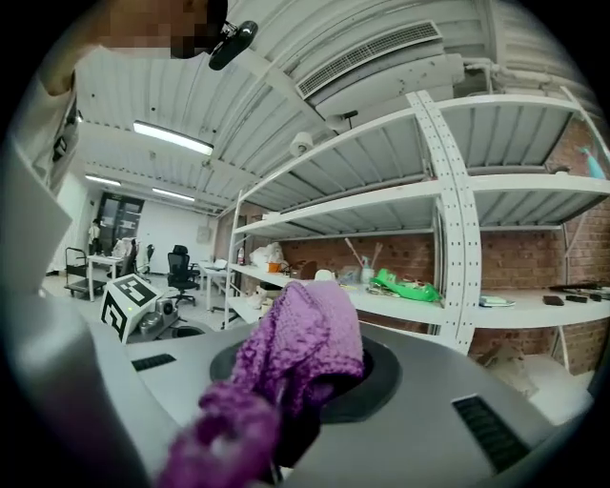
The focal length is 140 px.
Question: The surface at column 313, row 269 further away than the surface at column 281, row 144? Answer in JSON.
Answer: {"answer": false}

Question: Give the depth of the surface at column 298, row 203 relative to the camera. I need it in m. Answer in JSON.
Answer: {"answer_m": 1.78}

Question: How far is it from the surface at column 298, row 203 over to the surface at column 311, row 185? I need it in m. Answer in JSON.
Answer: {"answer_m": 0.50}

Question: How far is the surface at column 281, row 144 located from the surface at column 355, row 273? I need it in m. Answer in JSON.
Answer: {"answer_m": 2.20}

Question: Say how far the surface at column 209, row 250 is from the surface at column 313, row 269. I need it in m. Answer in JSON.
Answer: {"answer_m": 5.53}

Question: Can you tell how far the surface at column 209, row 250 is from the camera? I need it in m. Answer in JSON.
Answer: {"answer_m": 4.91}

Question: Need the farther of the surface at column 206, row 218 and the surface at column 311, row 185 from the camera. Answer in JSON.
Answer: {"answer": "surface at column 206, row 218"}

